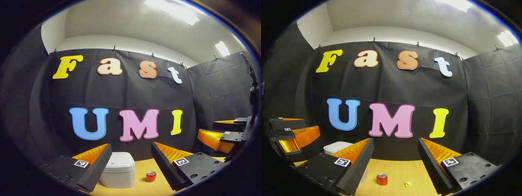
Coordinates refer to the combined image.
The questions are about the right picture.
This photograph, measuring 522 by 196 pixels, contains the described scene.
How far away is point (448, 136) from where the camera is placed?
76.2 centimetres

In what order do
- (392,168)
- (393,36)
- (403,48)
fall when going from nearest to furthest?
(392,168)
(403,48)
(393,36)

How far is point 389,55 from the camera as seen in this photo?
0.920m

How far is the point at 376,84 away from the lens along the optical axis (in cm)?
81.3

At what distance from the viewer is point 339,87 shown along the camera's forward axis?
2.528ft

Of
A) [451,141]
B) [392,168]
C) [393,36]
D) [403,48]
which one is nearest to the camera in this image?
[392,168]

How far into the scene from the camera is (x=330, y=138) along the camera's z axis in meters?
0.674

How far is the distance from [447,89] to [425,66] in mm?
371

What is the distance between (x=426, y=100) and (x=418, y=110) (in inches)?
5.21

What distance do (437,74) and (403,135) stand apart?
0.778 m

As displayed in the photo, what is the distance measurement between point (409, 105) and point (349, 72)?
665 mm

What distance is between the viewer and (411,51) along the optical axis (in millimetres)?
967

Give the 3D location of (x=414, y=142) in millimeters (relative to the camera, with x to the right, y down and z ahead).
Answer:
(211, 453, 740)

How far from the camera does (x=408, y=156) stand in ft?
2.351

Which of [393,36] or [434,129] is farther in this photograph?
[393,36]

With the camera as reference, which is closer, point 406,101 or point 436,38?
point 406,101

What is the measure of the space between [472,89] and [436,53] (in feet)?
2.367

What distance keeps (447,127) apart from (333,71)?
1.326 meters

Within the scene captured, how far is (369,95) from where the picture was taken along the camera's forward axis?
0.784 m

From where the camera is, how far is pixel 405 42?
1.239m

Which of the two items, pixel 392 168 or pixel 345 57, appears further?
pixel 345 57

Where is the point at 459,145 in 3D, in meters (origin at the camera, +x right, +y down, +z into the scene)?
(0.810, 0.642, 0.745)

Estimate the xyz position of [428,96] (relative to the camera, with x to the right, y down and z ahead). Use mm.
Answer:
(343, -15, 820)
